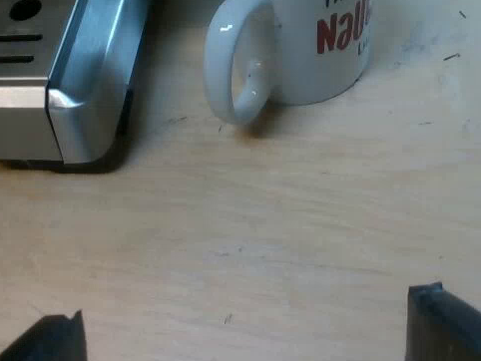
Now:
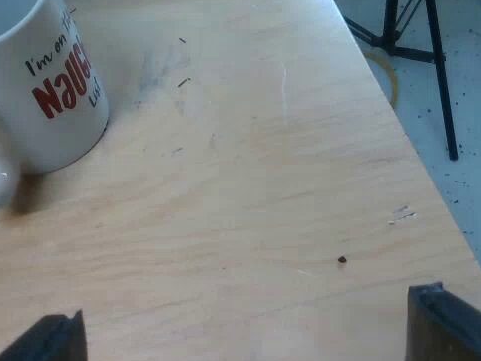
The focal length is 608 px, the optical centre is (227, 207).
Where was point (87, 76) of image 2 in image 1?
[366, 23]
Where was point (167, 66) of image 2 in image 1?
[439, 36]
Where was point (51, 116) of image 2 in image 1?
[321, 51]
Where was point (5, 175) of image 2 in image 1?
[254, 94]
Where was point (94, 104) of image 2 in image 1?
[360, 52]
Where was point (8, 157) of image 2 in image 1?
[265, 79]
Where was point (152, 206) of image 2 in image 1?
[383, 171]
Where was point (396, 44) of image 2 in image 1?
out of view
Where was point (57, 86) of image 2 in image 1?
[340, 24]
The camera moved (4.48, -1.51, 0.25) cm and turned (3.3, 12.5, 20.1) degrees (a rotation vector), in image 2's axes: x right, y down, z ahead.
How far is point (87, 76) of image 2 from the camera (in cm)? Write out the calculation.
Same point in image 1: (366, 23)
Lens distortion: small
With the camera's turn undone = (366, 23) rotated by (-3.3, -12.5, -20.1) degrees = (169, 50)
Parallax in x = 169 - 87 = 82 px
Pixels from centre = 169 - 227 = -58 px
Depth = (focal length * move right - pixels from centre * move ahead) / parallax = (608 * 4.48 - (-58) * 0.25) / 82 = (2723.84 - (-14.5)) / 82 = 2738.34 / 82 = 33.4 cm
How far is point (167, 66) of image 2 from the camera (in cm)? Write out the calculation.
Same point in image 1: (439, 36)
Lens distortion: small
With the camera's turn undone = (439, 36) rotated by (-3.3, -12.5, -20.1) degrees = (238, 42)
Parallax in x = 238 - 167 = 71 px
Pixels from centre = 238 - 227 = 11 px
Depth = (focal length * move right - pixels from centre * move ahead) / parallax = (608 * 4.48 - 11 * 0.25) / 71 = (2723.84 - 2.75) / 71 = 2721.09 / 71 = 38.3 cm
